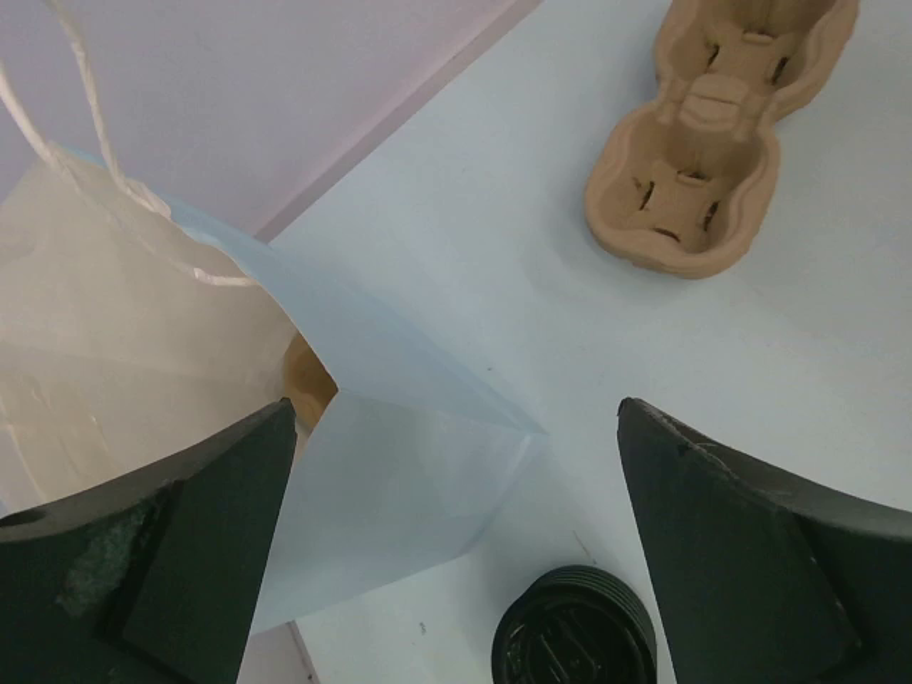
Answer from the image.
Looking at the gripper, you'd find the tan pulp cup carrier @ (681, 181) off to the right in this shot.
The tan pulp cup carrier @ (681, 181) is the target; the vertical direction the lid @ (577, 630) needs to travel in the image is up.
The sideways direction that takes the gripper away from the lid @ (577, 630) is left.
